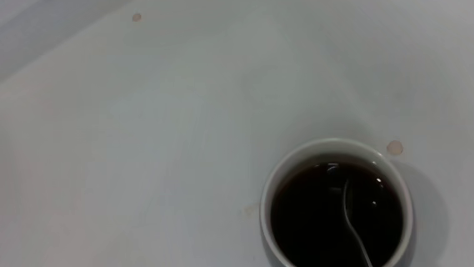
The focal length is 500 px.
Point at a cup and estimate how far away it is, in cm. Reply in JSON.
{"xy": [268, 204], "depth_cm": 29.0}
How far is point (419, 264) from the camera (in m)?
0.330
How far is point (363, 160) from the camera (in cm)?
29.2
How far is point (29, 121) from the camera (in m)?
0.418
